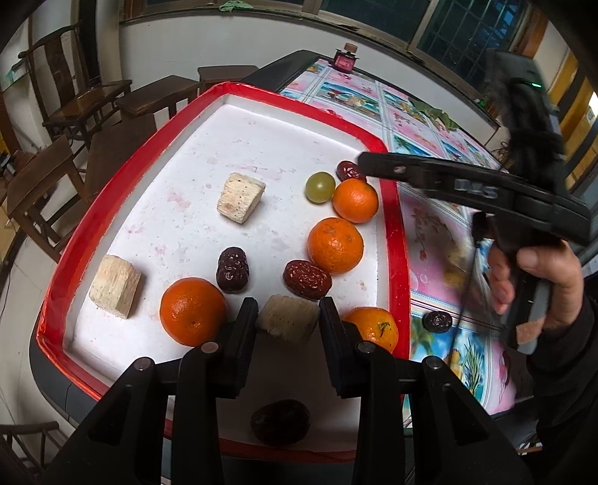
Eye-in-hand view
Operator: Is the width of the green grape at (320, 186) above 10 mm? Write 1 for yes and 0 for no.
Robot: 1
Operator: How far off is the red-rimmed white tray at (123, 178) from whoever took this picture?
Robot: 13 cm
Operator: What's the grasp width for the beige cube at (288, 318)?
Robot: 3 cm
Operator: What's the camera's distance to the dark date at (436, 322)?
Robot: 15 cm
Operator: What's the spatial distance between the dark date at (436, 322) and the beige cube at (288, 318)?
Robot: 13 cm
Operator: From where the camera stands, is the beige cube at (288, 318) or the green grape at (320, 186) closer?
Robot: the beige cube
